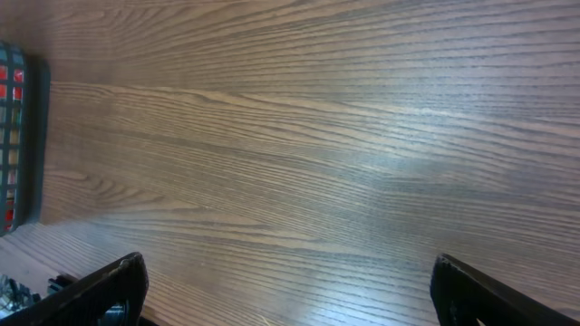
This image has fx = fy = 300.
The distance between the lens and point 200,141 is 16.5 inches.
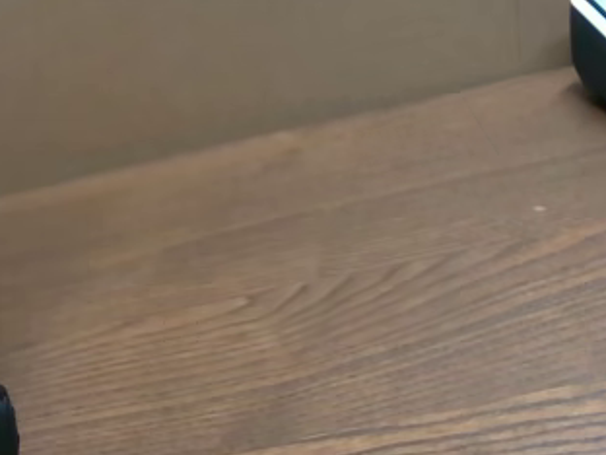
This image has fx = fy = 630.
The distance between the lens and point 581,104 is 20.5 inches.
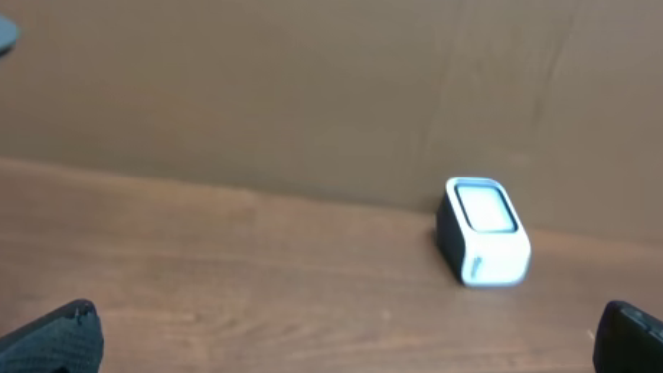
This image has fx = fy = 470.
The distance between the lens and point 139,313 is 18.4 inches.
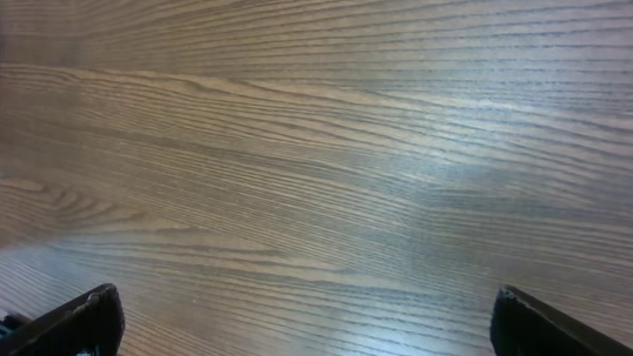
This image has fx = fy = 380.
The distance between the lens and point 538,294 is 11.8 inches.
